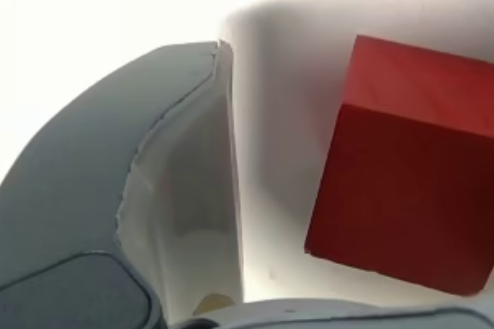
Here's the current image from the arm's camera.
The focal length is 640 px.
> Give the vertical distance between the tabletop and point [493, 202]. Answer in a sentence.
It's 3.5 centimetres up.
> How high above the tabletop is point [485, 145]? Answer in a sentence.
Its height is 3.4 centimetres.
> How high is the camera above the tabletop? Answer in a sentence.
It's 14.7 centimetres up.
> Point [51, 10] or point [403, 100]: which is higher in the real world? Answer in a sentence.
It's point [403, 100].
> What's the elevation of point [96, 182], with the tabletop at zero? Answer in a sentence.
It's 8.4 centimetres up.
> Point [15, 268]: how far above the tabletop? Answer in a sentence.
Its height is 9.9 centimetres.
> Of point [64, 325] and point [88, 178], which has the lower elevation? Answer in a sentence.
Point [88, 178] is lower.
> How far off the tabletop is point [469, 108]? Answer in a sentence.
It's 2.5 centimetres up.
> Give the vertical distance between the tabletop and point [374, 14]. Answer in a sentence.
It's 0.0 centimetres up.
